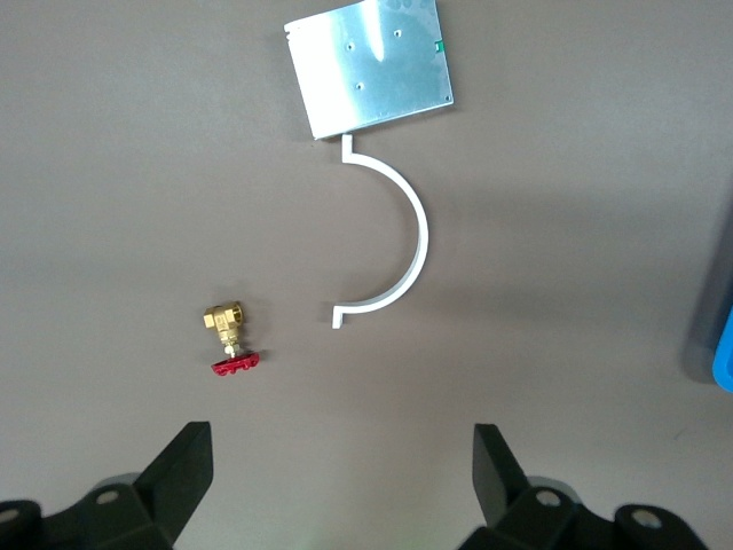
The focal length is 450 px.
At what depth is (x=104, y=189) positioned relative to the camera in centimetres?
46.3

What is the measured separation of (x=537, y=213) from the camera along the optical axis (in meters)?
0.458

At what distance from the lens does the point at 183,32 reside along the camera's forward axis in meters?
0.419

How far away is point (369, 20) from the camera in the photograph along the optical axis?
37.8 cm

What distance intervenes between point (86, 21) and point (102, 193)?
0.530ft

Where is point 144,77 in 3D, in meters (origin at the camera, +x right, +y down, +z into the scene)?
(-0.221, -0.198, 0.431)

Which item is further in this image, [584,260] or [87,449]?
[87,449]

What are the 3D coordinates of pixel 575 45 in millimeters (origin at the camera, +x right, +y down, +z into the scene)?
(192, -220, 412)

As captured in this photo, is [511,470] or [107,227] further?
[107,227]

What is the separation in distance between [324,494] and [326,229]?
1.125 feet

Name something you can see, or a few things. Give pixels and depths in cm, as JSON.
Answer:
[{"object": "red handle", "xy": [236, 364], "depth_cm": 47.7}, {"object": "silver plate", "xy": [369, 65], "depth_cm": 38.8}, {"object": "white curved strip", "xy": [423, 241], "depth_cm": 44.5}]

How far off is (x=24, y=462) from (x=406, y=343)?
0.513m

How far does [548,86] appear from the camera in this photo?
1.387ft

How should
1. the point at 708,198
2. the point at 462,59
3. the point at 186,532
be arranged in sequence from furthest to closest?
the point at 186,532, the point at 708,198, the point at 462,59

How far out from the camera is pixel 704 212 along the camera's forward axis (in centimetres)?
45.2

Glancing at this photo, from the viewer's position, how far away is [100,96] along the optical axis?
0.437 meters

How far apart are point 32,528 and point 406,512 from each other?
1.799 ft

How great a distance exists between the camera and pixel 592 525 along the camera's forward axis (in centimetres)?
10.2
